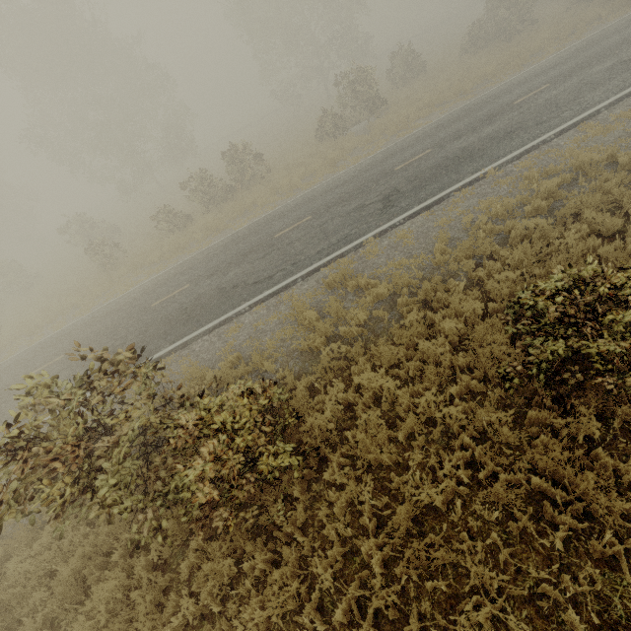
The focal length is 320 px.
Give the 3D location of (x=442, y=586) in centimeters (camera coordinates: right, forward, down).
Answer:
(159, 396, 339)

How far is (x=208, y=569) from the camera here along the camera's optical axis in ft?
15.6

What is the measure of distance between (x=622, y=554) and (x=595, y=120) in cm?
1275

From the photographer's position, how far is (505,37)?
2275cm

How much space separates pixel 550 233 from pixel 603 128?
582cm

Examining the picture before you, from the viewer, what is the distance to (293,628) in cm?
427

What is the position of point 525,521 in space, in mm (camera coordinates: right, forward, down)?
(2677, 4012, 2614)

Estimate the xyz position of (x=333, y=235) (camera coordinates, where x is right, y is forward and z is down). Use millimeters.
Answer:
(656, 11344, -2889)

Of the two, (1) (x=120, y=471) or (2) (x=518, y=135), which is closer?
(1) (x=120, y=471)

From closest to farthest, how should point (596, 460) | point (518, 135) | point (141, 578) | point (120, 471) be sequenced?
point (596, 460) → point (120, 471) → point (141, 578) → point (518, 135)

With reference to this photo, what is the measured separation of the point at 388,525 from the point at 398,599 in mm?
857

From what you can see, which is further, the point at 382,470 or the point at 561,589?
the point at 382,470

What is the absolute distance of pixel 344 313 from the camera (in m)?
8.23

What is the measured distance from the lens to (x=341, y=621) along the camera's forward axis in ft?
13.4

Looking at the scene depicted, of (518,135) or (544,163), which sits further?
(518,135)

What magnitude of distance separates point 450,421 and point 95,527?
7.47 meters

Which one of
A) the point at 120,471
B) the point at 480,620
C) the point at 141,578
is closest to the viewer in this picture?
the point at 480,620

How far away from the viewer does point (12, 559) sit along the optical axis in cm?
636

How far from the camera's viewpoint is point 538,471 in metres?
4.38

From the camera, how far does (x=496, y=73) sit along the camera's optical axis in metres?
18.4
